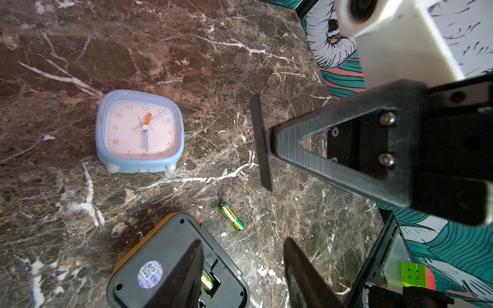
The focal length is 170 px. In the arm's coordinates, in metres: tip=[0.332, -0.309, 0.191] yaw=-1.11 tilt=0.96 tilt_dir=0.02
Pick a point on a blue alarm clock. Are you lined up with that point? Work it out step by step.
Blue alarm clock: pixel (140, 132)
Spot straight below the gripper: (181, 232)
Gap right in the picture ≈ -0.062 m
Gap up in the picture ≈ 0.105 m
Picture right, in the arm's axes = (cos(yaw), sin(yaw)) = (cos(-1.11), sin(-1.11)) = (0.445, -0.896)
Picture up, in the arm's axes = (-sin(yaw), cos(yaw)) = (0.896, 0.445)
Move = gap right × picture right + gap up × picture up = -0.062 × (0.445, -0.896) + 0.105 × (0.896, 0.445) = (0.066, 0.102) m
Goal = tip + move = (0.332, -0.309) + (0.066, 0.102) = (0.398, -0.207) m
Distance to move = √(0.066² + 0.102²) = 0.121 m
Lined up (within 0.02 m)? 0.121 ≥ 0.02, so no
